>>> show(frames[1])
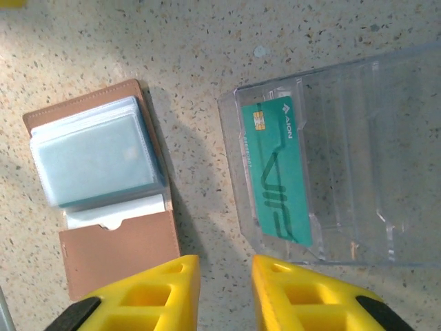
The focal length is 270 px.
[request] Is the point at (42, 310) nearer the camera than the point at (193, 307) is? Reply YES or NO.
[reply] NO
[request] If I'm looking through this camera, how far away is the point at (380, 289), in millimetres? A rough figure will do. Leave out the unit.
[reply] 196
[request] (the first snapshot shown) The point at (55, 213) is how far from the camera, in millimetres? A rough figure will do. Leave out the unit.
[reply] 235
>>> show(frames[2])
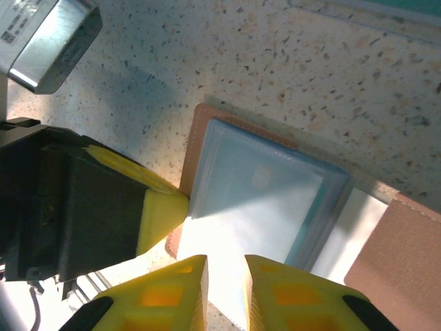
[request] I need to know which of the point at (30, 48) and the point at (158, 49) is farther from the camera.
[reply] point at (158, 49)
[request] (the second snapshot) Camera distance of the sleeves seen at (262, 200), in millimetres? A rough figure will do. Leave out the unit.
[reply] 121
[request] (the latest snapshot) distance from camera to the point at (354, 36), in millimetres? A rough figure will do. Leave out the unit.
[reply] 102
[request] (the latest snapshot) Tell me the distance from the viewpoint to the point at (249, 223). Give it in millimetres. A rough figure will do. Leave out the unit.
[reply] 127
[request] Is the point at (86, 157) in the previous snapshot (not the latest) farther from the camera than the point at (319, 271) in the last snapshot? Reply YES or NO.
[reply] YES
